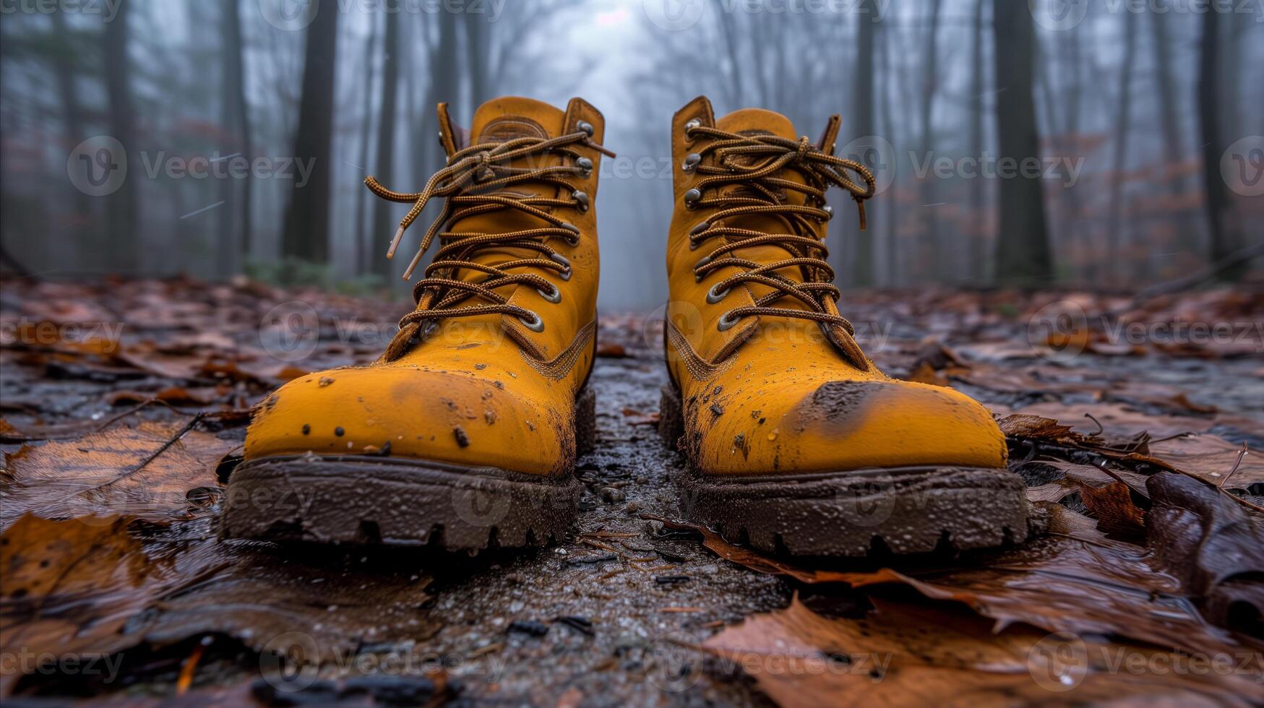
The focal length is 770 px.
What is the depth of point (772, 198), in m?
0.39
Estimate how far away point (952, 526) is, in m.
0.23
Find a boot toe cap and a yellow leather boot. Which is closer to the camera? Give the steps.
Boot toe cap: at (418, 420), depth ≈ 23.6 cm
Yellow leather boot: at (801, 367), depth ≈ 30.4 cm
Compare the depths: 23.6 < 30.4
Closer to the camera: boot toe cap
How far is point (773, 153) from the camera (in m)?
0.39
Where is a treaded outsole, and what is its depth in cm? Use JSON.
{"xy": [405, 500], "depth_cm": 22.1}
